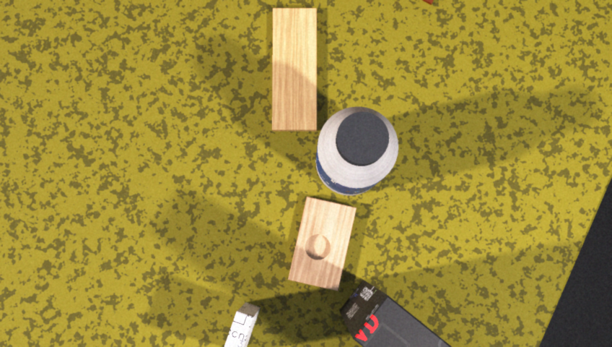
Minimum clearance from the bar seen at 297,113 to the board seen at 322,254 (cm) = 4.9
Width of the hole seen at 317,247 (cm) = 1.8
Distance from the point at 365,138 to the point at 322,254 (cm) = 13.9
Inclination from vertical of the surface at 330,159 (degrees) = 26
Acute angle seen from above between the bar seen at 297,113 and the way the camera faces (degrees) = 0
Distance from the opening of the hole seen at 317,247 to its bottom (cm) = 0.5
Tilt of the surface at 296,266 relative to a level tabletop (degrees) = 0
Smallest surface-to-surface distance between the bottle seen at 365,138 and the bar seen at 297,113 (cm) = 0.8
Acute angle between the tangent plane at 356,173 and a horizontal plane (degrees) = 64
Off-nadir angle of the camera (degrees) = 5
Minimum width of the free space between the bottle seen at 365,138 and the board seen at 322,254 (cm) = 0.8
